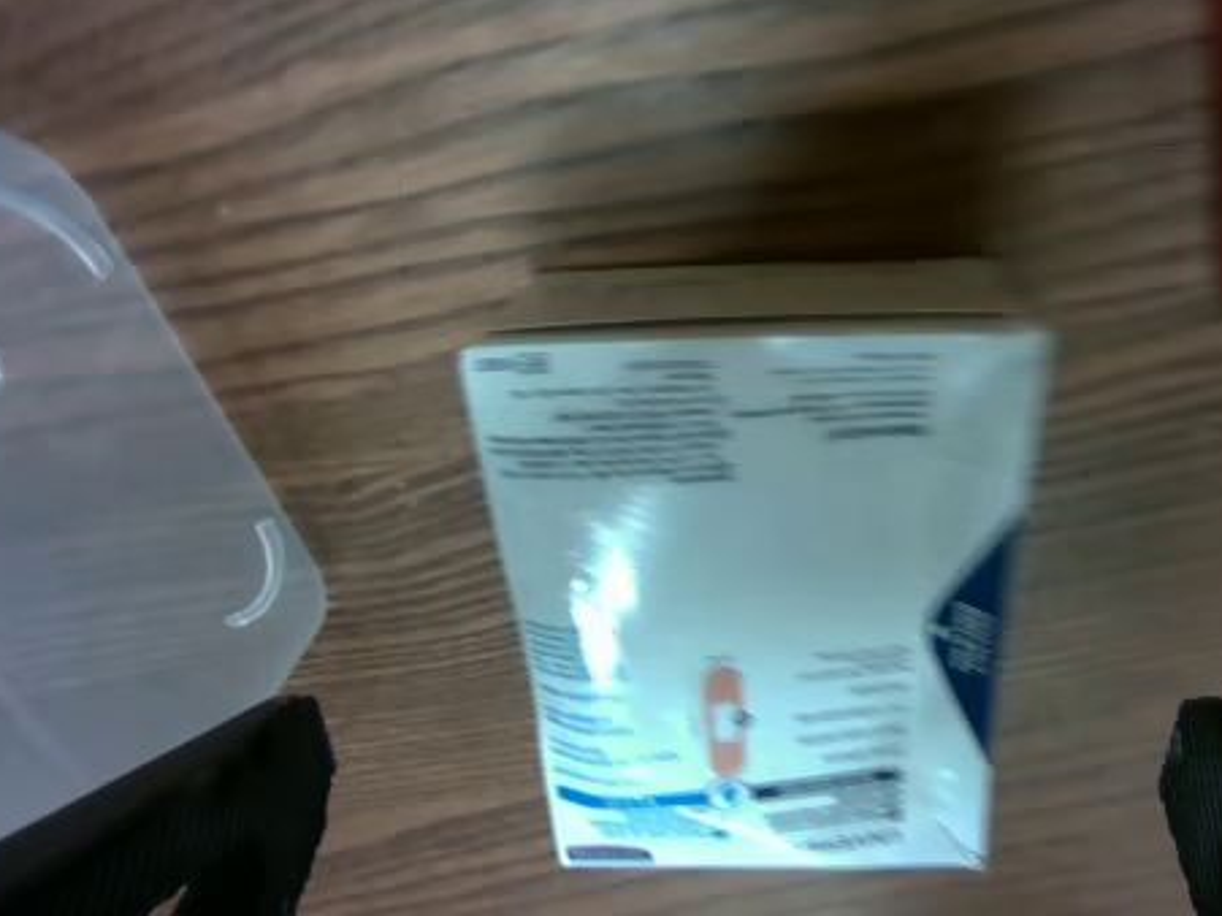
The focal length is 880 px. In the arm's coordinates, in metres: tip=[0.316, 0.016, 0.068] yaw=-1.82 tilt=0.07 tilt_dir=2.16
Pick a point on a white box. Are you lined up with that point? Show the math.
White box: pixel (757, 470)
Going straight down, the gripper lands at: (749, 528)
Error right in the image ≈ 0.002 m
Error up in the image ≈ 0.010 m
Image right, in the arm's axes = (cos(yaw), sin(yaw)) = (cos(-1.82), sin(-1.82)) = (-0.247, -0.969)
Image up, in the arm's axes = (-sin(yaw), cos(yaw)) = (0.969, -0.247)
Move = error right * image right + error up * image up = 0.002 * (-0.247, -0.969) + 0.010 * (0.969, -0.247) = (0.009, -0.004) m
Goal = tip + move = (0.316, 0.016) + (0.009, -0.004) = (0.325, 0.012) m
Length of the move = sqrt(0.009^2 + (-0.004)^2) = 0.010 m
Lined up (within 0.02 m)? 0.010 < 0.02, so yes
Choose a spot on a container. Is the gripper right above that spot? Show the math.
Container: pixel (101, 600)
Going straight down, the gripper lands at: (749, 528)
Error right in the image ≈ -0.145 m
Error up in the image ≈ -0.050 m
Image right, in the arm's axes = (cos(yaw), sin(yaw)) = (cos(-1.82), sin(-1.82)) = (-0.247, -0.969)
Image up, in the arm's axes = (-sin(yaw), cos(yaw)) = (0.969, -0.247)
Move = error right * image right + error up * image up = -0.145 * (-0.247, -0.969) + (-0.050) * (0.969, -0.247) = (-0.013, 0.153) m
Goal = tip + move = (0.316, 0.016) + (-0.013, 0.153) = (0.303, 0.169) m
Length of the move = sqrt((-0.013)^2 + 0.153^2) = 0.154 m
Lined up (within 0.02 m)? 0.154 >= 0.02, so no
